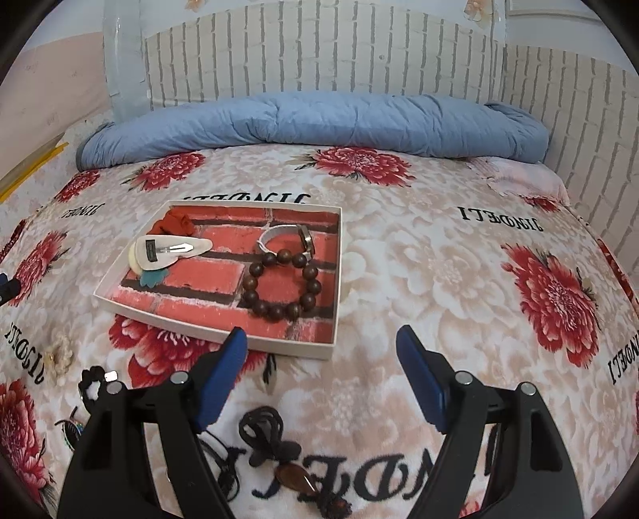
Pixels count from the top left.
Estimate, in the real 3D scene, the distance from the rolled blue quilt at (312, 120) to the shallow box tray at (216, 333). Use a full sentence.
As the crow flies, the rolled blue quilt at (312, 120) to the shallow box tray at (216, 333) is 66.5 centimeters.
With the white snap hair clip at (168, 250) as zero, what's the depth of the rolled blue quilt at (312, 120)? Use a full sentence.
The rolled blue quilt at (312, 120) sits deeper in the scene than the white snap hair clip at (168, 250), by 34.4 centimeters.
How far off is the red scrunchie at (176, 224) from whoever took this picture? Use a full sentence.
Seen from the camera, the red scrunchie at (176, 224) lies at a depth of 32.5 centimeters.
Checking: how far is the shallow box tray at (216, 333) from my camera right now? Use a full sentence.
The z-distance from the camera to the shallow box tray at (216, 333) is 22.1 centimeters.
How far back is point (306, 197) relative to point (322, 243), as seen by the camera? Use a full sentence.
The range offset of point (306, 197) beyond point (322, 243) is 10.1 centimeters.
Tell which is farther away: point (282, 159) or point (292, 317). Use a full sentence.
Of point (282, 159) and point (292, 317), the more remote from the camera is point (282, 159).
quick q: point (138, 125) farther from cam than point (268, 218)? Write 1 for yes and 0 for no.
1
